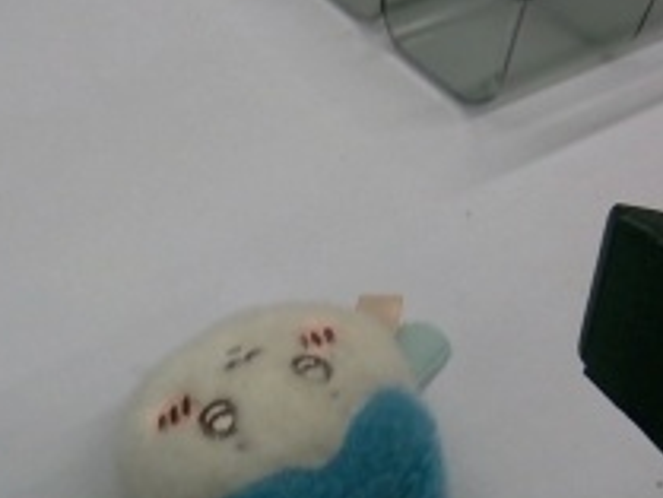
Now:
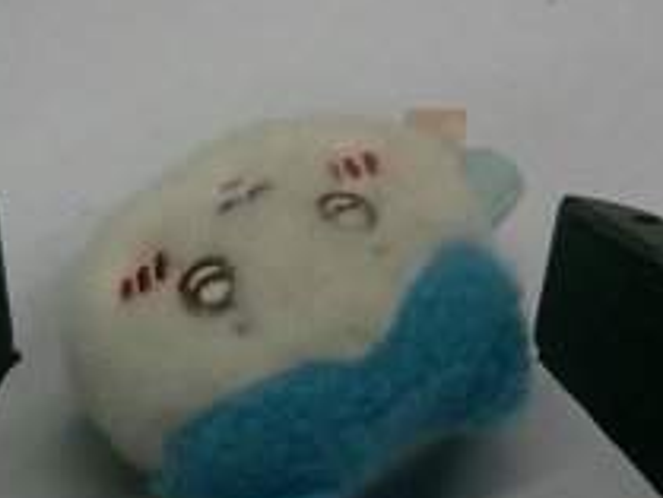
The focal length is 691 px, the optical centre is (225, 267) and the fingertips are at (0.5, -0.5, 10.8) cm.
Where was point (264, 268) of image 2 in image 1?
[256, 406]
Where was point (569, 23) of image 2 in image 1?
[483, 231]
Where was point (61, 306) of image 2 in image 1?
[115, 434]
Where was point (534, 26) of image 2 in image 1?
[456, 236]
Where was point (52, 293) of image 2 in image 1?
[108, 425]
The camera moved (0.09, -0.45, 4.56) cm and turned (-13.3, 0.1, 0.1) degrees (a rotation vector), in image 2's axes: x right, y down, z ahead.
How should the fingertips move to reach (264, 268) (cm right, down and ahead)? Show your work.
Match in image 1: (256, 406)
Lens distortion: small
With the camera's turn undone = (256, 406) rotated by (13.3, -0.1, -0.1) degrees = (254, 244)
Shift in y = 244 - 268 = -24 px
Pixels from centre = 244 - 267 = -23 px
Depth = (focal length · move down - pixels from centre · move ahead) / shift = (691 · (-0.45) - (-23) · 4.56) / (-24) = (-310.95 - (-104.88)) / (-24) = -206.07 / (-24) = 8.6 cm
Right of the camera = (x - centre x) · depth / focal length = (264 - 225) · 8.6 / 691 = 0.5 cm
Down from the camera = (y - centre y) · depth / focal length = (268 - 267) · 8.6 / 691 = 0.0 cm
From the fingertips = (right, down, depth) - fingertips = (0.5, 0.0, 8.6) - (0.5, -0.5, 10.8) = (0.0, 0.5, -2.2) cm
Would the fingertips close on that exact spot? yes
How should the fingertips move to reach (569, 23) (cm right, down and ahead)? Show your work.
Match in image 1: (483, 231)
Lens distortion: small
With the camera's turn undone = (483, 231) rotated by (13.3, -0.1, -0.1) degrees = (492, 65)
Shift in x = 492 - 569 = -77 px
Pixels from centre = 492 - 225 = 267 px
Depth = (focal length · move right - pixels from centre · move ahead) / shift = (691 · 0.09 - 267 · 4.56) / (-77) = (62.19 - 1217.52) / (-77) = -1155.33 / (-77) = 15.0 cm
Right of the camera = (x - centre x) · depth / focal length = (569 - 225) · 15.0 / 691 = 7.5 cm
Down from the camera = (y - centre y) · depth / focal length = (23 - 267) · 15.0 / 691 = -5.3 cm
From the fingertips = (right, down, depth) - fingertips = (7.5, -5.3, 15.0) - (0.5, -0.5, 10.8) = (7.0, -4.8, 4.2) cm
Would the fingertips close on that exact spot? no
